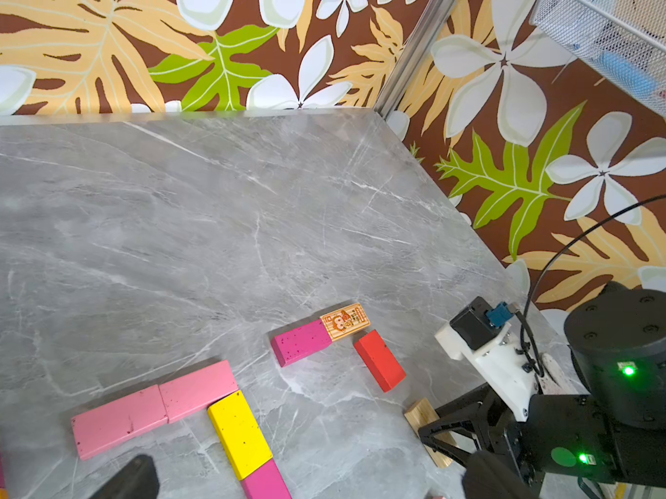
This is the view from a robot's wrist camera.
Can I get the width of the inner pink block seen at (125, 418), in centimetres? Reply in plain English.
3.0 cm, roughly.

Which one is closer to the lens, the red block seen at (385, 367) or the inner pink block seen at (125, 418), in this image? Reply in plain English.
That would be the inner pink block.

